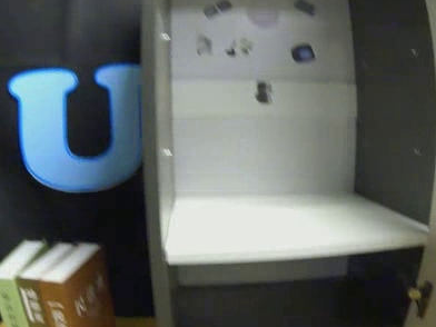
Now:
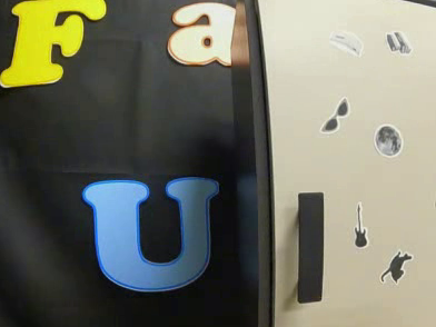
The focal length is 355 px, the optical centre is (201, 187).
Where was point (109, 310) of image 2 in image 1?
[32, 212]
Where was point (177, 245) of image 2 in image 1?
[106, 138]
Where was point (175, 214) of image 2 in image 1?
[104, 103]
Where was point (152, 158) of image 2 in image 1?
[82, 46]
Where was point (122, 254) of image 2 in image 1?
[48, 149]
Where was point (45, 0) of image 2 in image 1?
out of view
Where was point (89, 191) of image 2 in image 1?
[15, 83]
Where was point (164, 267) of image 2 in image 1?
[91, 163]
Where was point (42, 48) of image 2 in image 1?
out of view
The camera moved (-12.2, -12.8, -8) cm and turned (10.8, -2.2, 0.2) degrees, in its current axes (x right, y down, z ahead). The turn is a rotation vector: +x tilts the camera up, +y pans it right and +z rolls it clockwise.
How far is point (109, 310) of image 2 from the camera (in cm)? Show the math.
In image 1: (32, 212)
Lens distortion: too large to triangulate
Depth by eye ≈ 82.8 cm
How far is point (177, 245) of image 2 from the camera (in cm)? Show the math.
In image 1: (106, 138)
Lens distortion: too large to triangulate
Depth by eye ≈ 85.7 cm
